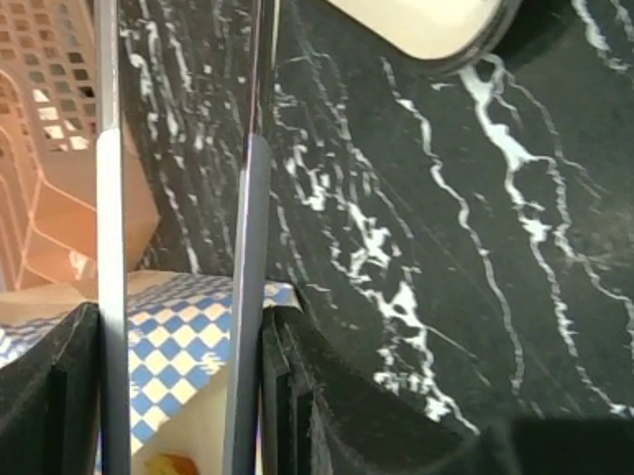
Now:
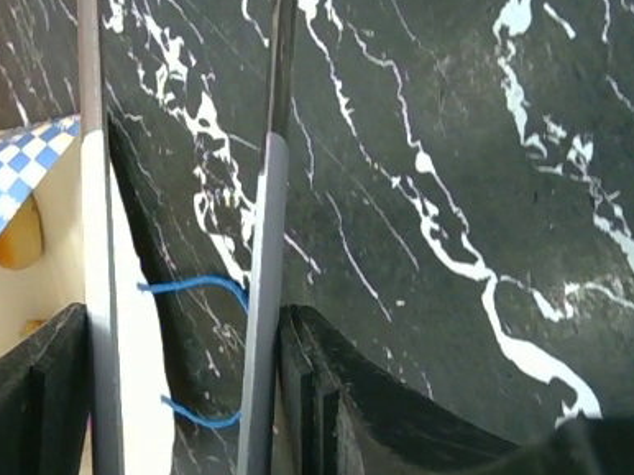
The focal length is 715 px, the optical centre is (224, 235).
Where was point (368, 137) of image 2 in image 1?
[590, 359]
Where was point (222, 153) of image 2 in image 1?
[416, 341]
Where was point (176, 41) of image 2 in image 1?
[381, 231]
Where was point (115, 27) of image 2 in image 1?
[314, 205]
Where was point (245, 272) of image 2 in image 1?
hidden
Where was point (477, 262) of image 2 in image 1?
out of view
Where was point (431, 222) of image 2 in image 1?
out of view
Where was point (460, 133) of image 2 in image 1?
out of view
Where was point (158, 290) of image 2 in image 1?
hidden
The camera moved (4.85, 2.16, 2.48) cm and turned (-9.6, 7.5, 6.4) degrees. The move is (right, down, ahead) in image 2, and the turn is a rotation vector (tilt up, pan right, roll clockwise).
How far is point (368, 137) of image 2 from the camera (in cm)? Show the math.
Same point in image 1: (590, 359)
Lens distortion: small
With the camera's turn undone = (590, 359) rotated by (9.6, -7.5, -6.4) degrees = (480, 201)
Disparity in x = 480 - 368 = 112 px
Pixels from centre = 480 - 224 = 256 px
Depth = (focal length * move right - pixels from centre * move ahead) / disparity = (715 * 4.85 - 256 * 2.48) / 112 = (3467.75 - 634.88) / 112 = 2832.87 / 112 = 25.3 cm
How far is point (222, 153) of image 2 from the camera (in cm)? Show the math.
Same point in image 1: (416, 341)
Lens distortion: small
With the camera's turn undone = (416, 341) rotated by (9.6, -7.5, -6.4) degrees = (321, 203)
Disparity in x = 321 - 222 = 99 px
Pixels from centre = 321 - 224 = 97 px
Depth = (focal length * move right - pixels from centre * move ahead) / disparity = (715 * 4.85 - 97 * 2.48) / 99 = (3467.75 - 240.56) / 99 = 3227.19 / 99 = 32.6 cm
